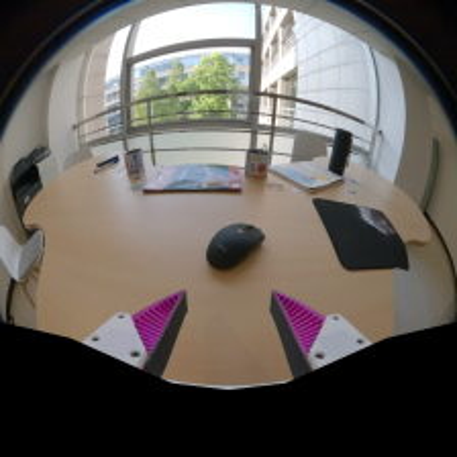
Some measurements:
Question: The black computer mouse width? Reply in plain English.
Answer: I'd put it at 2 inches.

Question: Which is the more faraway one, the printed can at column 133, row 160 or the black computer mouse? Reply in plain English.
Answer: The printed can lies farther out.

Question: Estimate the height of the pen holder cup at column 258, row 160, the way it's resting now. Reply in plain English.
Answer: It stands 3 inches high.

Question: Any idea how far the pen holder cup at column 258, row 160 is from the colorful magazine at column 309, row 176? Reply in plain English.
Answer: About 8 inches, straight-line.

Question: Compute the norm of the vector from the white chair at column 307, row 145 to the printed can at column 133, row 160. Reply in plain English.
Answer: 51 inches or so.

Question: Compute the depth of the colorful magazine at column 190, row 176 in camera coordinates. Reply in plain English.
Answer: 21 inches.

